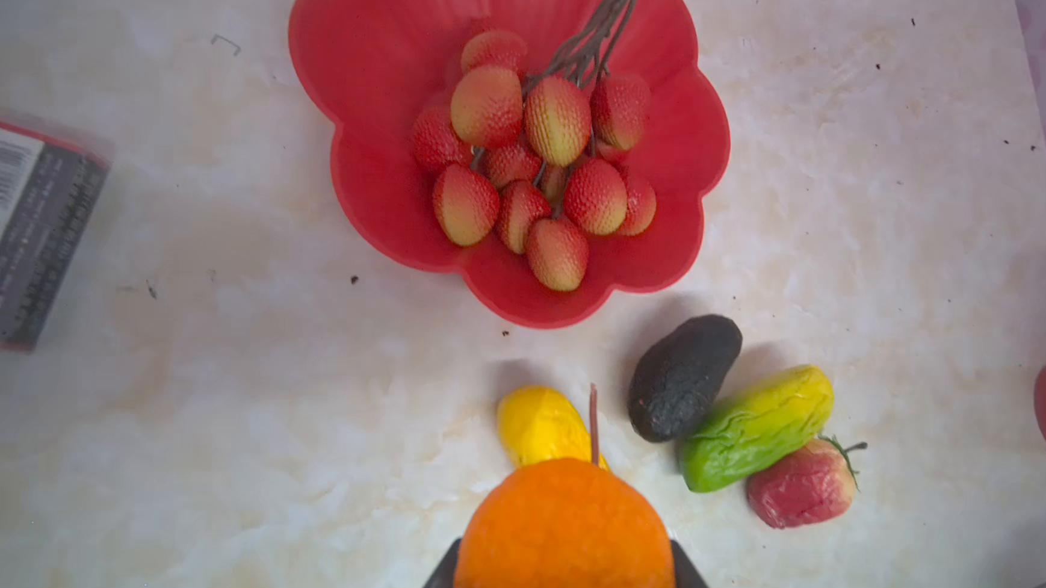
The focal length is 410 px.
The span of the dark avocado from edge to edge is 5 centimeters.
The true length of the dark avocado, not its pixel size, is 9 centimeters.
The orange at (x=563, y=579) and the red scalloped fruit bowl at (x=379, y=27) are 28 centimeters apart.
